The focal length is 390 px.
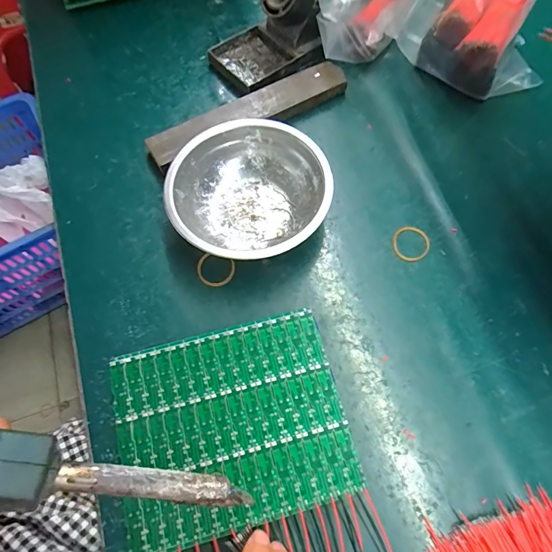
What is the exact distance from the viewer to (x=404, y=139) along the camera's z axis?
1.195 feet

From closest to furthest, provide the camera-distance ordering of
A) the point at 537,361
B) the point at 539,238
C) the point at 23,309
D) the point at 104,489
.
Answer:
1. the point at 104,489
2. the point at 537,361
3. the point at 539,238
4. the point at 23,309

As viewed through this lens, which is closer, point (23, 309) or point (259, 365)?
point (259, 365)

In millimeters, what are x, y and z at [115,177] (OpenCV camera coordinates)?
(-146, -89, 352)

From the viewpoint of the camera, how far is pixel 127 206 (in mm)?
340

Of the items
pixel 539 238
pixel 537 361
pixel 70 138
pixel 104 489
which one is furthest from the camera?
pixel 70 138

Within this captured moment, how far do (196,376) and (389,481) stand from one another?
14.8 centimetres

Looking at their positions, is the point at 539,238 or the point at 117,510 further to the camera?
the point at 539,238

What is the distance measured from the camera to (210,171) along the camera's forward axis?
0.337 m

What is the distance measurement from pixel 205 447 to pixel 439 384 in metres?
0.171

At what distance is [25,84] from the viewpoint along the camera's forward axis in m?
1.187

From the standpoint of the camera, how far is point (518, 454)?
0.264 metres

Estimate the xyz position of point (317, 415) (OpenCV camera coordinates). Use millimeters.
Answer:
(28, 94, 262)

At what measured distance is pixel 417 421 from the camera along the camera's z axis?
0.897ft

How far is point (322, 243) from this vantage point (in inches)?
12.84

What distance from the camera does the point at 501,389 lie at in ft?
0.918

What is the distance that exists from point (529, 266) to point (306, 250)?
0.593 feet

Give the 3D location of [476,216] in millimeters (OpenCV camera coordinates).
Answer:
(171, -51, 330)

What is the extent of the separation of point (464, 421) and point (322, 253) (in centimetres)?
16.1

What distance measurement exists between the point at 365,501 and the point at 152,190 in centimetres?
29.5

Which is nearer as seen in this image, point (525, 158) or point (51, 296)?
point (525, 158)

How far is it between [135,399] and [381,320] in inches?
7.43

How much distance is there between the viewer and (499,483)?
257 mm
